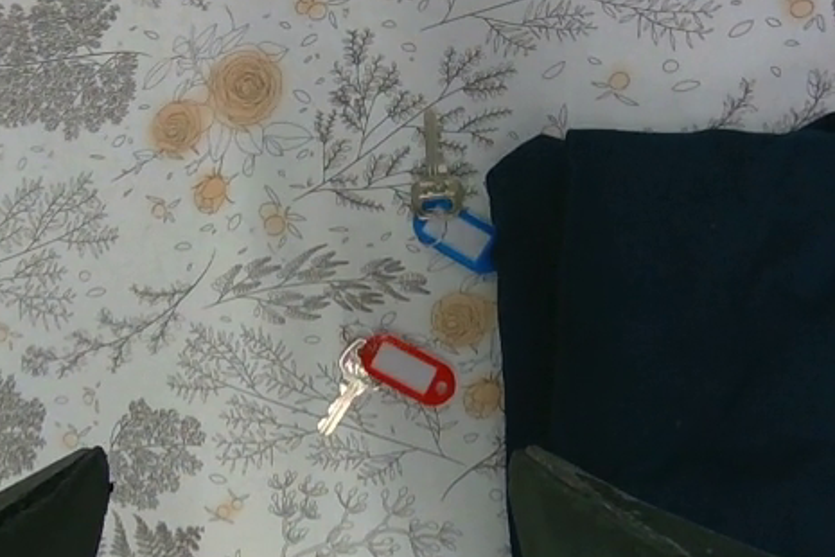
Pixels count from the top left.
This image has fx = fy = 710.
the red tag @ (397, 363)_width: 23 millimeters
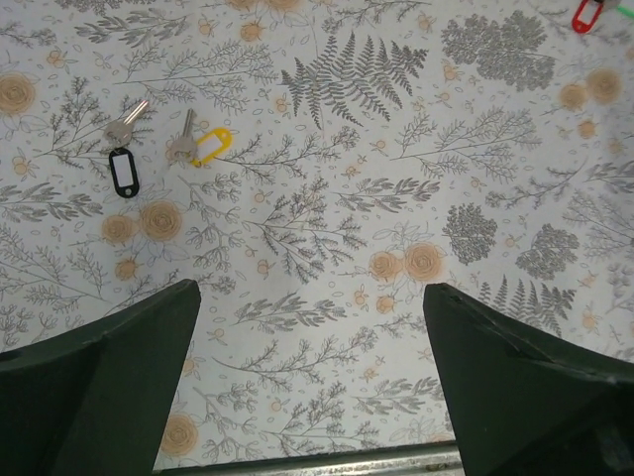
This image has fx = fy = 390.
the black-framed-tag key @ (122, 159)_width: 22 millimeters
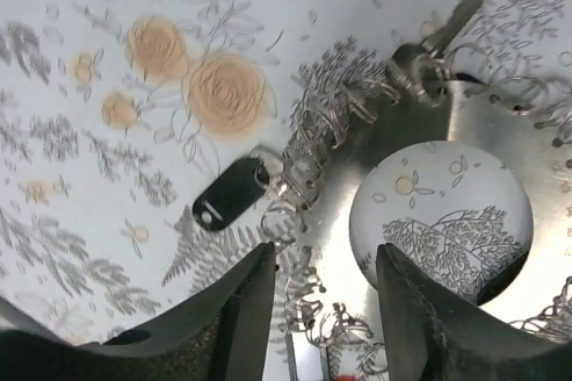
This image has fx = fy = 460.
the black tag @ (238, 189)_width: 22 millimeters
